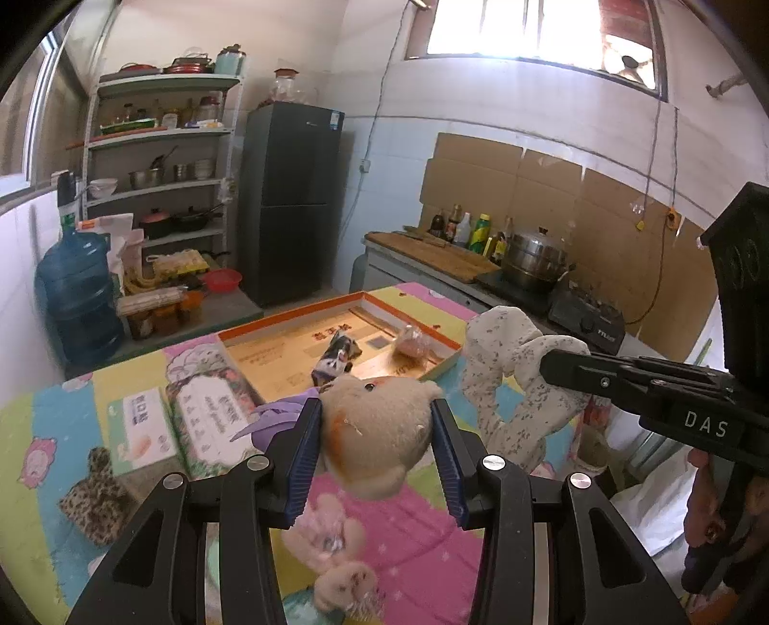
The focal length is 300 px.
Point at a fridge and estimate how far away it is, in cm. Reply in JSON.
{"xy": [287, 192], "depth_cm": 178.9}
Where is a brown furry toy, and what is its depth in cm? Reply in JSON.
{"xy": [378, 426], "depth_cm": 10.2}
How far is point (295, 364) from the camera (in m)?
0.398
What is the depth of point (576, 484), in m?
0.061
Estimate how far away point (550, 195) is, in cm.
120.2
